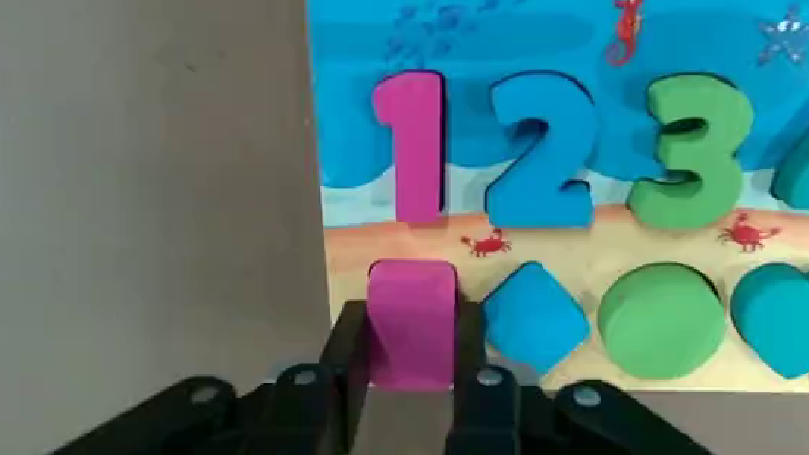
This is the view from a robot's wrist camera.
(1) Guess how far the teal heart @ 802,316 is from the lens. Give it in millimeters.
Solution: 147 millimeters
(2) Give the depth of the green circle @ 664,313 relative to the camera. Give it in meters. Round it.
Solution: 0.15 meters
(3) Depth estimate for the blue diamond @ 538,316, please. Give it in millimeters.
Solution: 148 millimeters
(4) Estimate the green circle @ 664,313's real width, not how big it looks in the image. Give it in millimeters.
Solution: 32 millimeters
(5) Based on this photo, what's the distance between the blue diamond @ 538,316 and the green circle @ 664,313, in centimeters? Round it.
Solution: 3 centimeters
